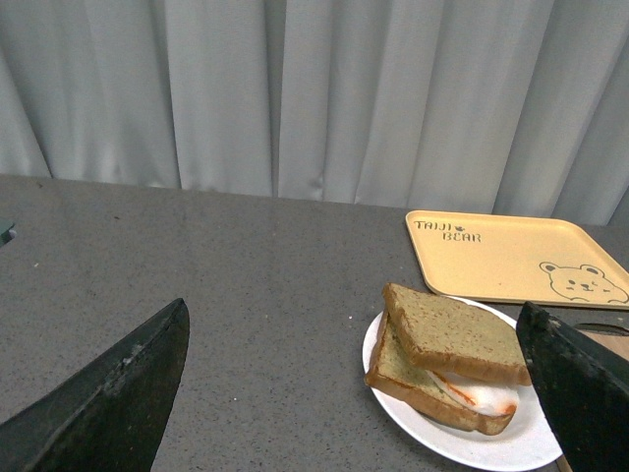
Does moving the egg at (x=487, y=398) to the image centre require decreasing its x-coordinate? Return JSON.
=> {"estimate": "yes"}
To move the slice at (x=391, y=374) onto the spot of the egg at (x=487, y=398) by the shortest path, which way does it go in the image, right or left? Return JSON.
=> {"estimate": "right"}
